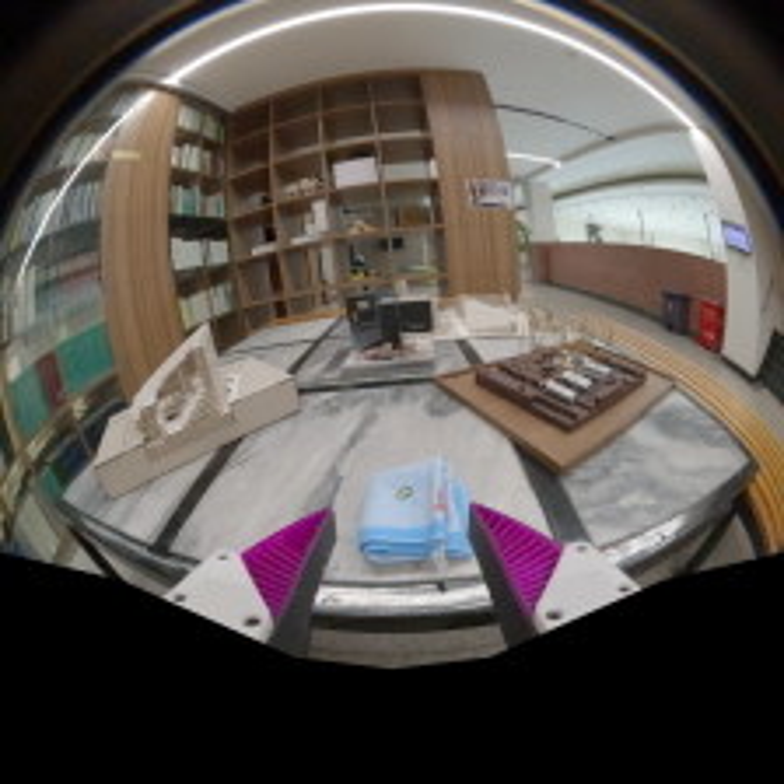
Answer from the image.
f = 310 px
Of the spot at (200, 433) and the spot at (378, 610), the spot at (378, 610) is lower.
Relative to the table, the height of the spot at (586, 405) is 0.029 meters.
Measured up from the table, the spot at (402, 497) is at 0.038 meters.
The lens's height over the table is 0.314 meters.
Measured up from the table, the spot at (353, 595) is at 0.000 meters.
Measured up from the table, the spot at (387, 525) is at 0.035 meters.
